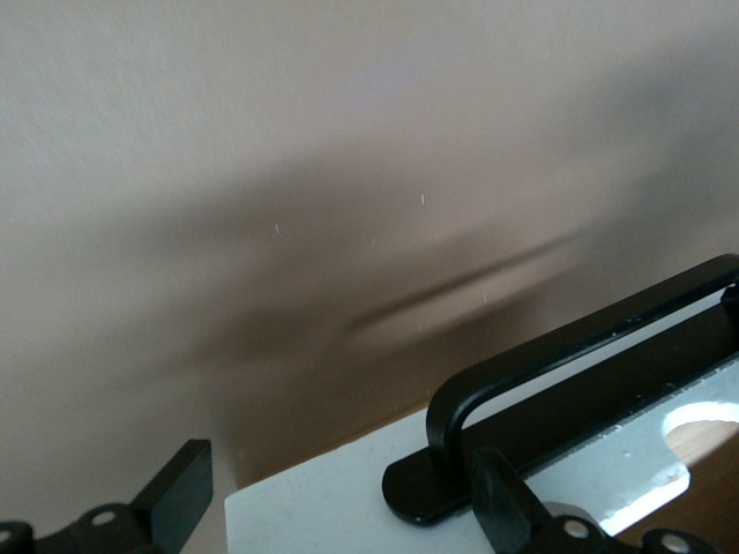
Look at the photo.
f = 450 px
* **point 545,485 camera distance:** 167 millimetres
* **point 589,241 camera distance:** 353 millimetres
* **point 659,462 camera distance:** 172 millimetres
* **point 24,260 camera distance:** 214 millimetres
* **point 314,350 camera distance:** 287 millimetres
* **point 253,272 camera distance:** 258 millimetres
